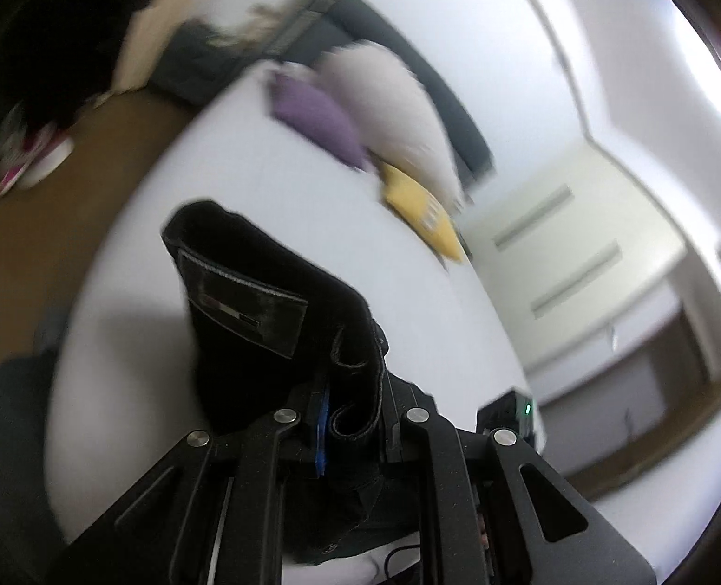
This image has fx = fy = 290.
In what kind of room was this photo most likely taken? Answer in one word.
Bedroom

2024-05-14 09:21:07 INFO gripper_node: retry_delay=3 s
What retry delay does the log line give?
The log line gives a retry delay of 3 s.

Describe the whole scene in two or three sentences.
A black gripper in the foreground is at a dark piece of fabric with a patch on it, above a white bed. Purple, yellow and pale cushions lie towards the far end of the bed. The view is tilted, with a brown floor on the left and pale walls and a pale panelled unit on the right.

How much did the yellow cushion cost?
The photo can't tell us what the yellow cushion cost.

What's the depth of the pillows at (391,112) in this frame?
I'd say 3.9 feet.

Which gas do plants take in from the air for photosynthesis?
Carbon dioxide

